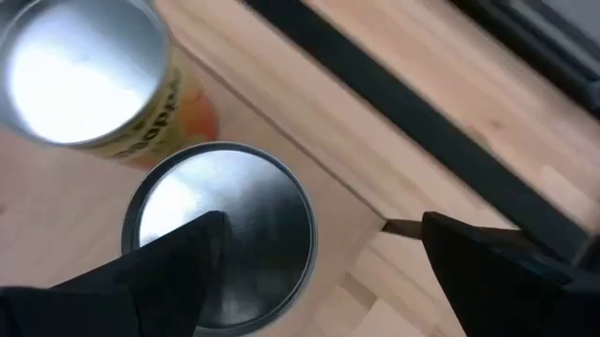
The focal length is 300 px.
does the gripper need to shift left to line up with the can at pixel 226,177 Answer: yep
